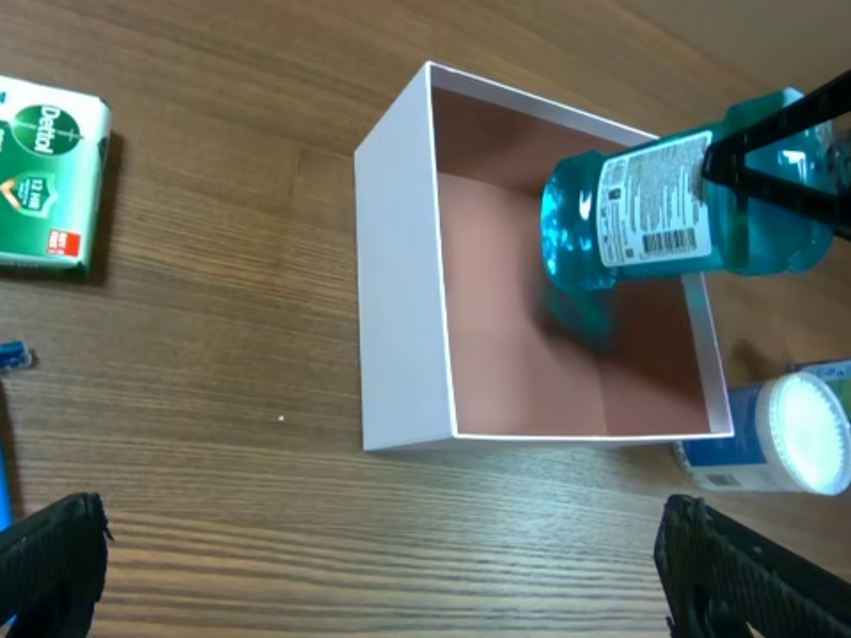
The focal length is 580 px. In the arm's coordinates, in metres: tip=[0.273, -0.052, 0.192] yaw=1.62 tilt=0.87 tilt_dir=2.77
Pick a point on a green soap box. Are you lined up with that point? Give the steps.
Green soap box: at (25, 172)
Spot straight below the gripper: (193, 510)
Gap right in the picture: about -0.091 m
Gap up in the picture: about 0.143 m
Picture right, in the arm's axes = (cos(yaw), sin(yaw)) = (cos(1.62), sin(1.62)) = (-0.049, 0.999)
Picture up, in the arm's axes = (-sin(yaw), cos(yaw)) = (-0.999, -0.049)
Move = gap right * picture right + gap up * picture up = -0.091 * (-0.049, 0.999) + 0.143 * (-0.999, -0.049) = (-0.138, -0.098) m
New position = tip + move = (0.273, -0.052) + (-0.138, -0.098) = (0.135, -0.150) m
Length of the move = sqrt((-0.138)^2 + (-0.098)^2) = 0.169 m
Lined up (within 0.02 m)? 0.169 >= 0.02, so no
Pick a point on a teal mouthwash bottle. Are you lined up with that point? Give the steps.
Teal mouthwash bottle: at (685, 186)
Spot straight below the gripper: (193, 510)
Gap right in the picture: about 0.180 m
Gap up in the picture: about 0.141 m
Picture right, in the arm's axes = (cos(yaw), sin(yaw)) = (cos(1.62), sin(1.62)) = (-0.049, 0.999)
Picture up, in the arm's axes = (-sin(yaw), cos(yaw)) = (-0.999, -0.049)
Move = gap right * picture right + gap up * picture up = 0.180 * (-0.049, 0.999) + 0.141 * (-0.999, -0.049) = (-0.150, 0.173) m
New position = tip + move = (0.273, -0.052) + (-0.150, 0.173) = (0.123, 0.121) m
Length of the move = sqrt((-0.150)^2 + 0.173^2) = 0.229 m
Lined up (within 0.02 m)? 0.229 >= 0.02, so no
